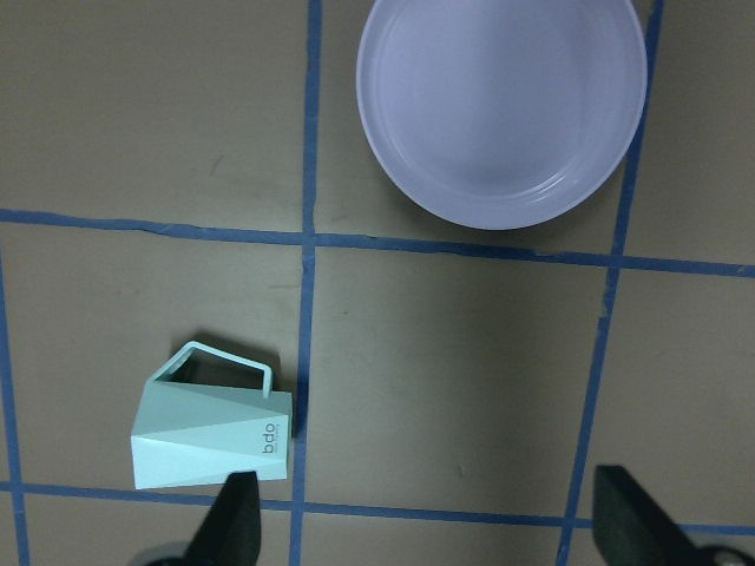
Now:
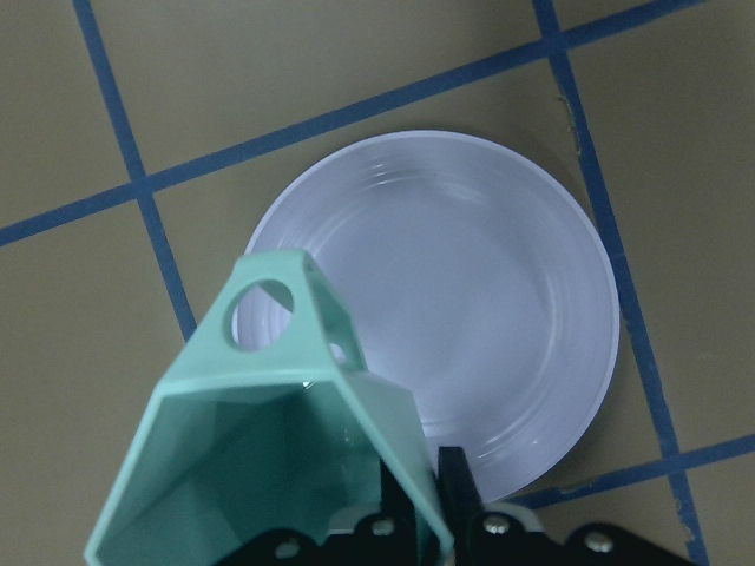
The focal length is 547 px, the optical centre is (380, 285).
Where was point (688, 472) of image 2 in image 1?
[621, 270]
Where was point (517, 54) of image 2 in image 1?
out of view
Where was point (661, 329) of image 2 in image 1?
[648, 164]
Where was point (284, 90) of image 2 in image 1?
out of view
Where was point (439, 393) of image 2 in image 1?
[486, 150]
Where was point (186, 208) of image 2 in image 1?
out of view
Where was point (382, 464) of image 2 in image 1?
on the gripper
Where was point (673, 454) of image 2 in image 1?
[617, 254]
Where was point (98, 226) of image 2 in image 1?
out of view
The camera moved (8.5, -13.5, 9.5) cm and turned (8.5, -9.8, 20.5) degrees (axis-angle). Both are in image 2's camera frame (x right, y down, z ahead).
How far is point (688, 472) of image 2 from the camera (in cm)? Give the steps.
Same point in image 1: (621, 270)
Lens distortion: small
Corrected for the turn = (621, 270) rotated by (-8.5, 9.8, -20.5) degrees = (731, 243)
Parallax in y = 243 − 472 = -229 px
Pixels from centre = 243 − 285 = -42 px
Depth = (focal length × move down − pixels from centre × move ahead) ÷ parallax = (547 × (-13.5) − (-42) × 9.5) ÷ (-229) = (-7384.5 − (-399)) ÷ (-229) = -6985.5 ÷ (-229) = 30.5 cm
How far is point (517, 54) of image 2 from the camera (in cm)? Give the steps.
Same point in image 1: out of view, so can't triangulate
Estimated depth ≈ 28.9 cm
